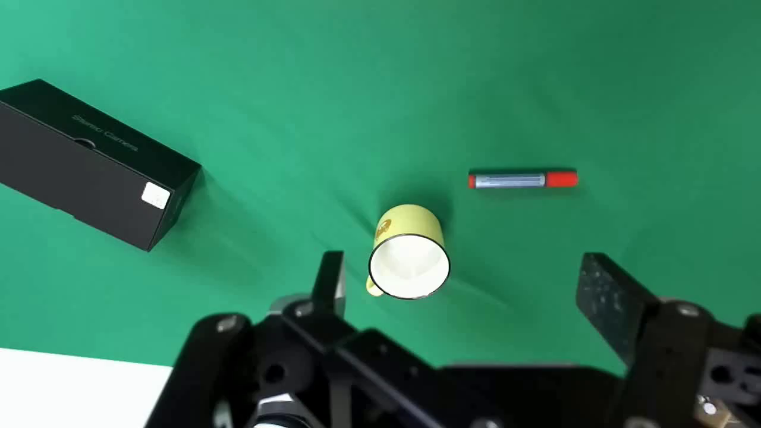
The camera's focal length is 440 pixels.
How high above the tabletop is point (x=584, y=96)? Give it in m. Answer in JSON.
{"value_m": 0.000}
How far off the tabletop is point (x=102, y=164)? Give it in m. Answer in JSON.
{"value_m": 0.076}
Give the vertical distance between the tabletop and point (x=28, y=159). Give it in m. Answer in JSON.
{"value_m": 0.077}
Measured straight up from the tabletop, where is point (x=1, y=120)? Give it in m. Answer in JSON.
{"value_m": 0.077}
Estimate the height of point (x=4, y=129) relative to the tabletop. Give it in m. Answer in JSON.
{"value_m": 0.077}
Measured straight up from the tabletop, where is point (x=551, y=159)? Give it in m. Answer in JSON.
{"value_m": 0.000}
